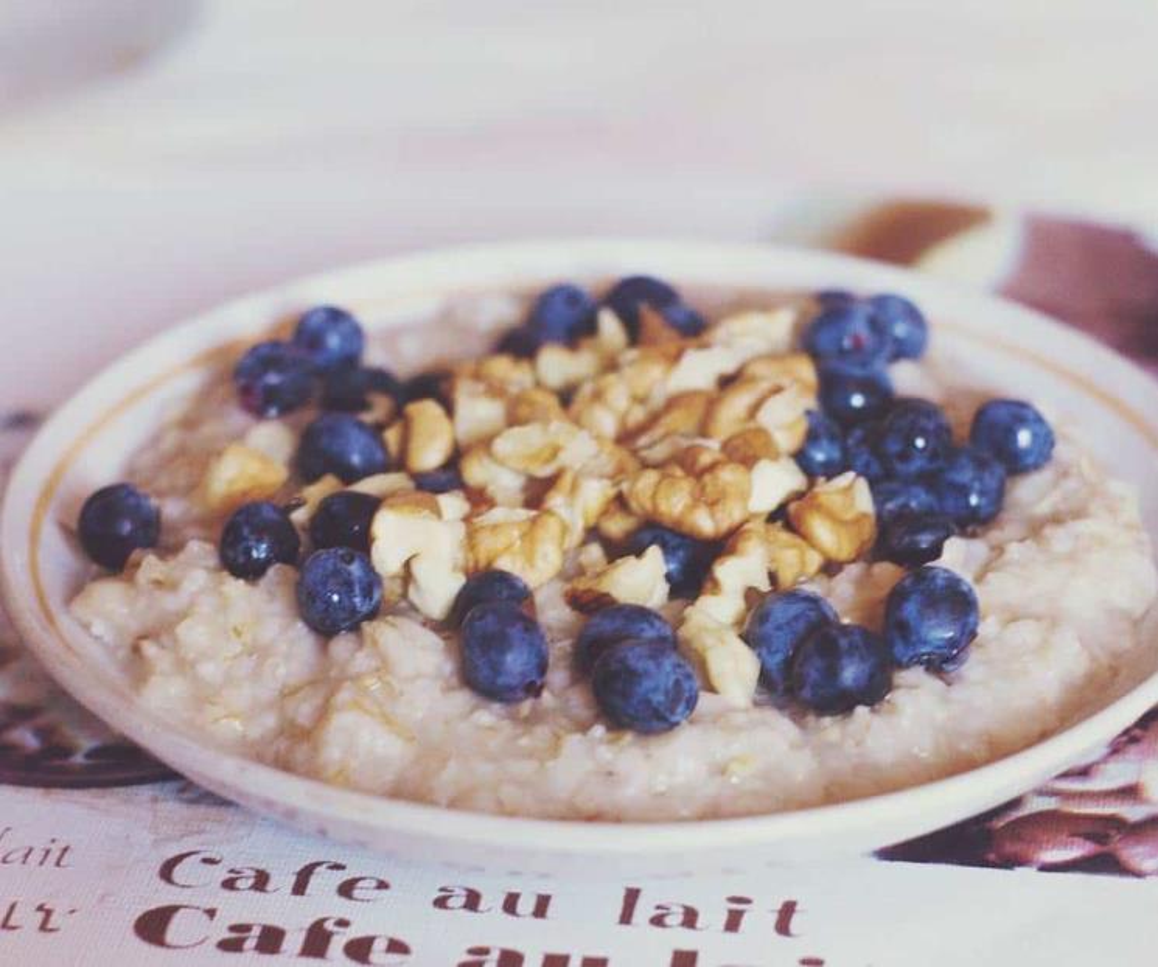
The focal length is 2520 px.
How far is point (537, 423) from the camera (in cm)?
40.9
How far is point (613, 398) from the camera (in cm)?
42.2
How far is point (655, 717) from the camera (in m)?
0.347
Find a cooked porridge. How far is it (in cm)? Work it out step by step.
Position in the image: (616, 557)
Edge pixels: (87, 549), (1152, 565)
Apparent size = sqrt((1152 - 87)^2 + (565 - 549)^2) = 1065 px
True size ≈ 16.2 cm
Depth = focal length * true size / apparent size = 2520 * 16.2 / 1065 = 38.3 cm
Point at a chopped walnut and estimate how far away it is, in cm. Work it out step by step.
Position in the image: (622, 583)
Edge pixels: (566, 597), (666, 572)
Apparent size = sqrt((666 - 566)^2 + (597 - 572)^2) = 103 px
True size ≈ 1.5 cm
Depth = focal length * true size / apparent size = 2520 * 1.5 / 103 = 36.7 cm
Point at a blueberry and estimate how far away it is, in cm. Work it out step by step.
Position in the image: (930, 617)
Edge pixels: (906, 667), (950, 571)
Apparent size = sqrt((950 - 906)^2 + (667 - 571)^2) = 106 px
True size ≈ 1.5 cm
Depth = focal length * true size / apparent size = 2520 * 1.5 / 106 = 35.7 cm
